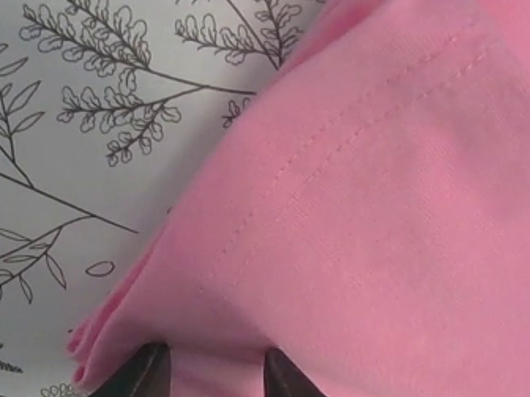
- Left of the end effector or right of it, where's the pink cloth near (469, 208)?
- Hmm, right.
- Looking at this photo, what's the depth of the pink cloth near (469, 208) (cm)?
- 14.4 centimetres, roughly.
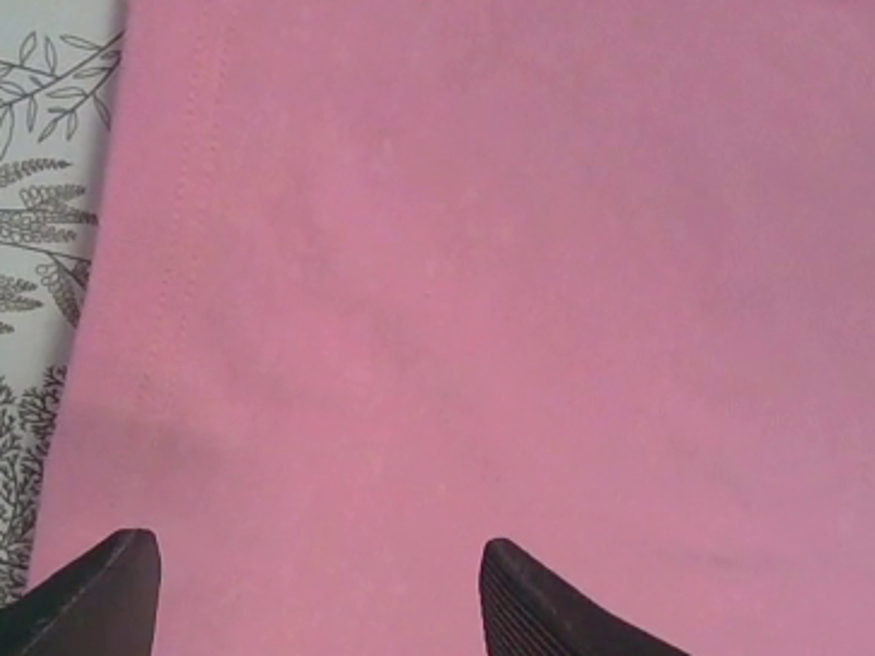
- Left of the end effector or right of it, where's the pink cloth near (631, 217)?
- Hmm, right.
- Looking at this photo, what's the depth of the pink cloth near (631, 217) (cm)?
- 24.3 centimetres, roughly.
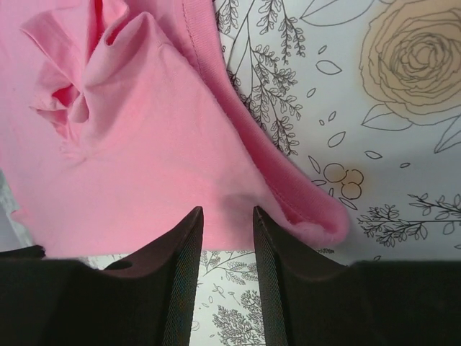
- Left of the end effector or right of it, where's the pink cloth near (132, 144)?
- Hmm, left.
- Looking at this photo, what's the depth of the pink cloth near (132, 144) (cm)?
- 20.0 centimetres, roughly.
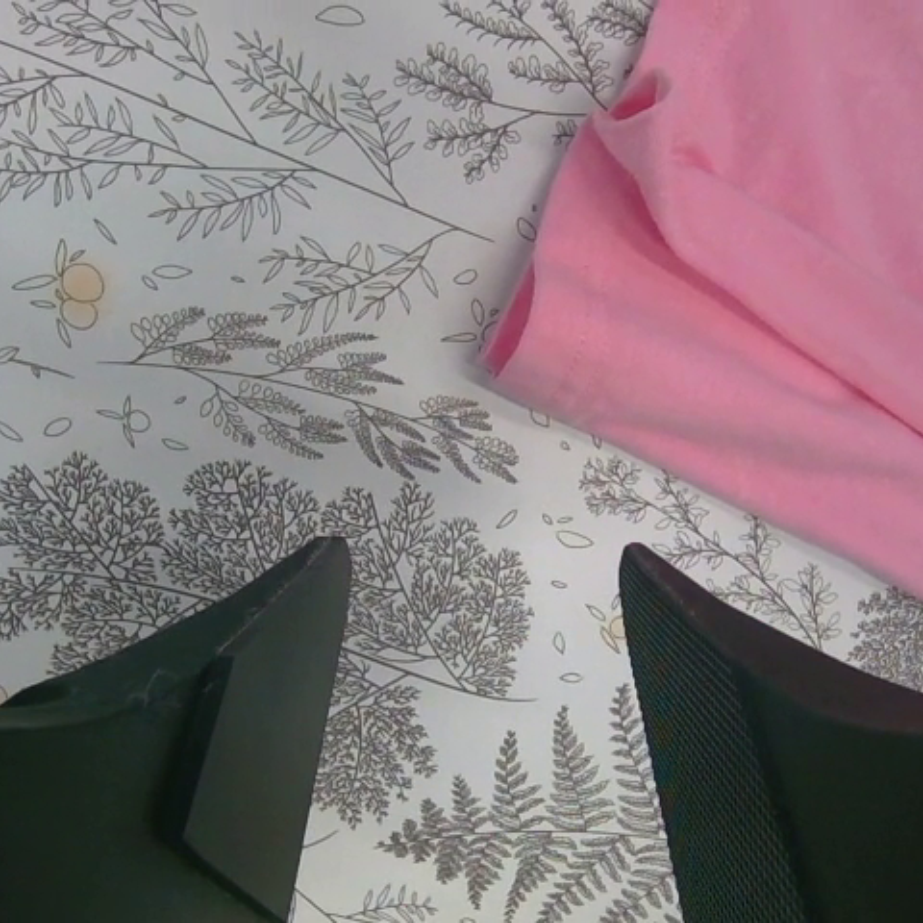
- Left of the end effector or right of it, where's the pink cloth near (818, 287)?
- Hmm, right.
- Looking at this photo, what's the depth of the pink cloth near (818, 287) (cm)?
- 21.4 centimetres, roughly.
